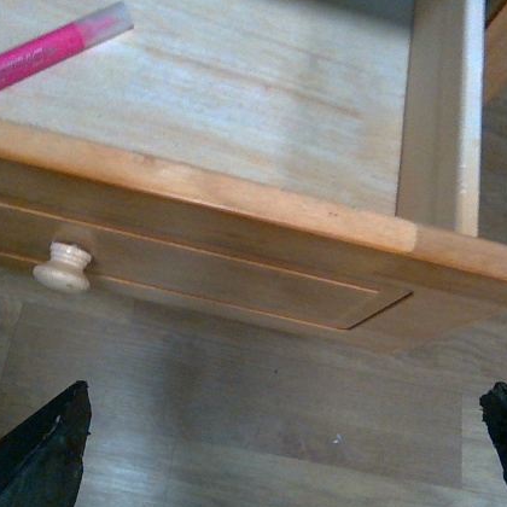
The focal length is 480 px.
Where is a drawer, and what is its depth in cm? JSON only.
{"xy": [260, 158], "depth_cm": 28.9}
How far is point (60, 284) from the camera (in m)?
0.210
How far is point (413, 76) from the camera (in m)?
0.312
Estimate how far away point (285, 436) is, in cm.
52.8
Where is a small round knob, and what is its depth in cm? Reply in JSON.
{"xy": [62, 274], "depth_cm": 20.8}
